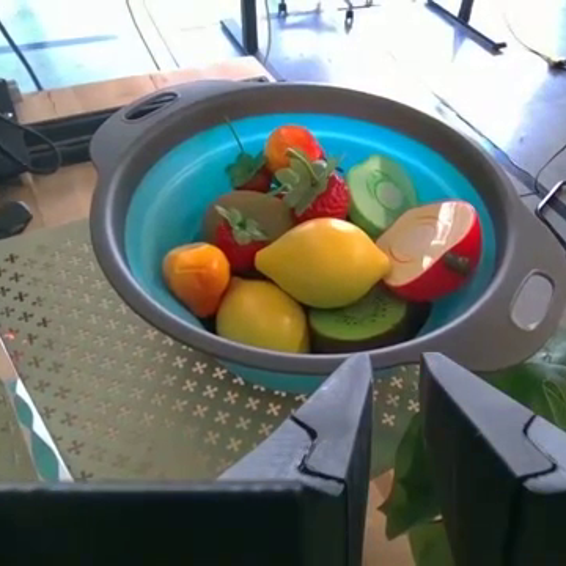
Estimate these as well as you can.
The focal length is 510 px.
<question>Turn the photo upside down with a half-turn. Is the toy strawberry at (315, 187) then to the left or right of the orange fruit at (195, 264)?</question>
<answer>Left</answer>
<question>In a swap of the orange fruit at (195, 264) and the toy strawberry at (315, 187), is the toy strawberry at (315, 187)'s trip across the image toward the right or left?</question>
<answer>Left</answer>
